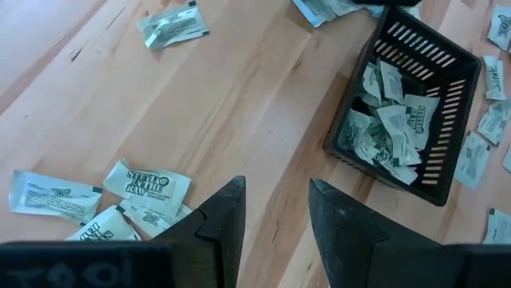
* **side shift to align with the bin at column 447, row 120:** right: 0.175 metres
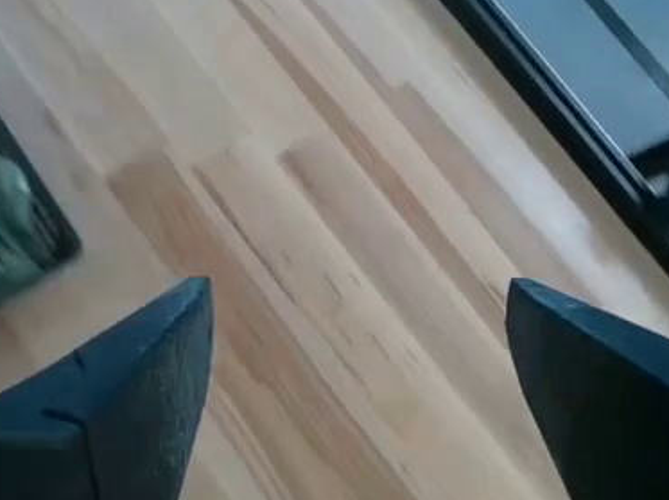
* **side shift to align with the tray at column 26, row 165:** left: 0.139 metres
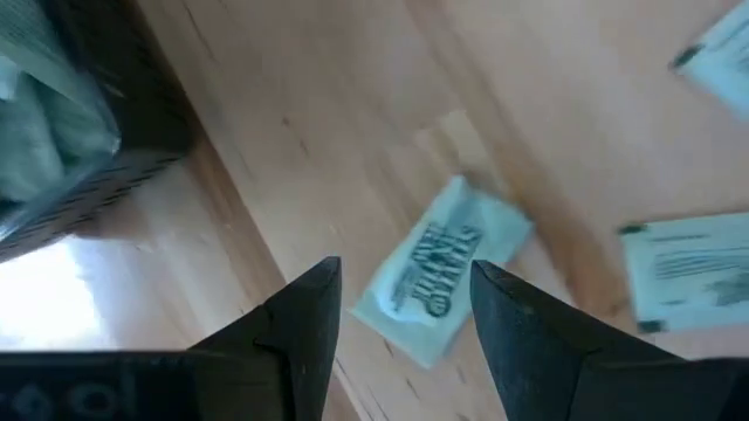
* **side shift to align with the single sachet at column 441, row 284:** right: 0.012 metres
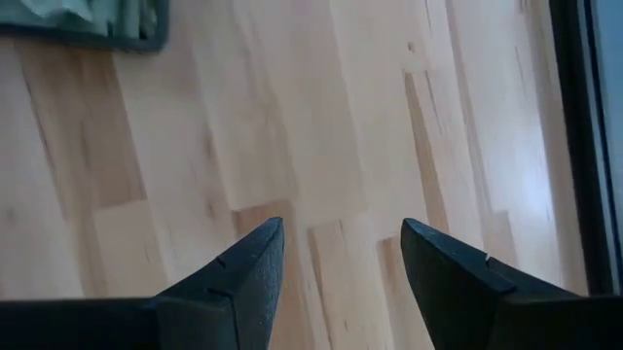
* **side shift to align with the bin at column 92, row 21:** left: 0.111 metres
